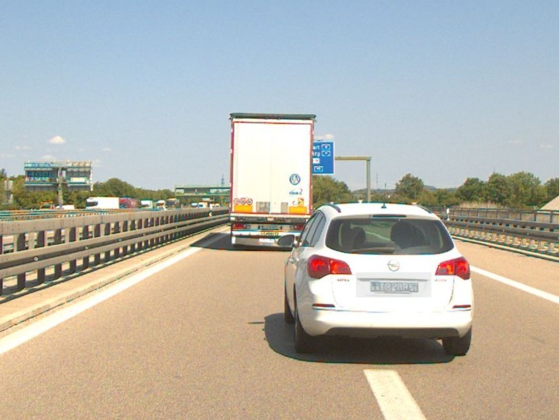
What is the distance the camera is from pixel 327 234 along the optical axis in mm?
9574

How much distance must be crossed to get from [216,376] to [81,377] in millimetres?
1164

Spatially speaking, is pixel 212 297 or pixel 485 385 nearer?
pixel 485 385

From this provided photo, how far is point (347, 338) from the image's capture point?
931 centimetres

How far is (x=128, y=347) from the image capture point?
1103 cm

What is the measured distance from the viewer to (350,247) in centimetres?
945

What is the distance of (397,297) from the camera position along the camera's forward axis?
30.9ft

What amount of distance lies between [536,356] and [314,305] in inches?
85.9

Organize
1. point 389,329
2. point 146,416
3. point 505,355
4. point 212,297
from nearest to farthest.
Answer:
1. point 146,416
2. point 389,329
3. point 505,355
4. point 212,297

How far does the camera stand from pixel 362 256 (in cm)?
944

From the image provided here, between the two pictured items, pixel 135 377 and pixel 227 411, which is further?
pixel 135 377

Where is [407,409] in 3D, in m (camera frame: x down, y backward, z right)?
(1.42, -7.99, 0.95)

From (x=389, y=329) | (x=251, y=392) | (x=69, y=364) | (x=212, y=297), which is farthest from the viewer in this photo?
(x=212, y=297)

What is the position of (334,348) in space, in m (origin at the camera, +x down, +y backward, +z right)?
(1.16, -9.37, 0.48)

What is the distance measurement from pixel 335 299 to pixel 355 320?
25cm

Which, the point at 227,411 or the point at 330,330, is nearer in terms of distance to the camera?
the point at 227,411

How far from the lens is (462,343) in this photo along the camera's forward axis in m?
9.40

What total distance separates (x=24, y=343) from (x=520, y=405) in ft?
18.3

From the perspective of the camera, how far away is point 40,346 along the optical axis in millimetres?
11076

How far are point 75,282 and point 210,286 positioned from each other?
237cm

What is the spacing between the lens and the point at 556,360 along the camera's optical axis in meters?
10.5

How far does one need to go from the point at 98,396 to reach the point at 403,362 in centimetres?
321

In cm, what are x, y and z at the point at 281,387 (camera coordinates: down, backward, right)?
(139, -880, 1)
